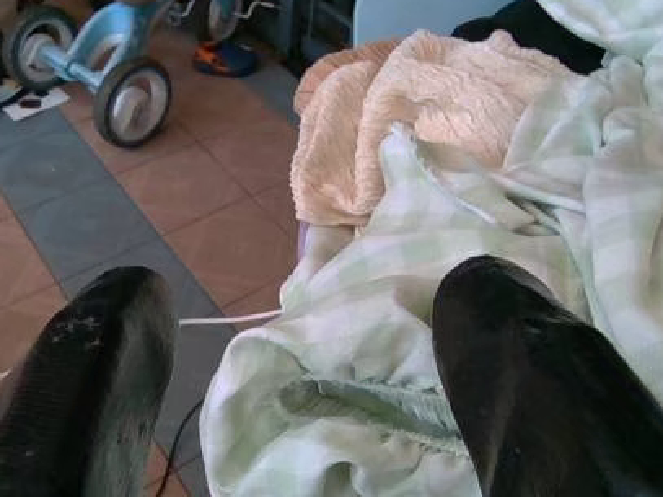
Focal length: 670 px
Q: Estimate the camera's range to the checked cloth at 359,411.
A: approx. 21.6 cm
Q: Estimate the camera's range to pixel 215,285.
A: approx. 105.6 cm
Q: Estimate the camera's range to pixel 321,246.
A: approx. 30.2 cm
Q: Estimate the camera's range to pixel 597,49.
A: approx. 39.3 cm
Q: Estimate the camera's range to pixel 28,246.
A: approx. 106.4 cm
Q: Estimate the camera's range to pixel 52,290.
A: approx. 101.4 cm
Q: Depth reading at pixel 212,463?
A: approx. 22.7 cm
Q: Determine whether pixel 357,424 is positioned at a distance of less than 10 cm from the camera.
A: no
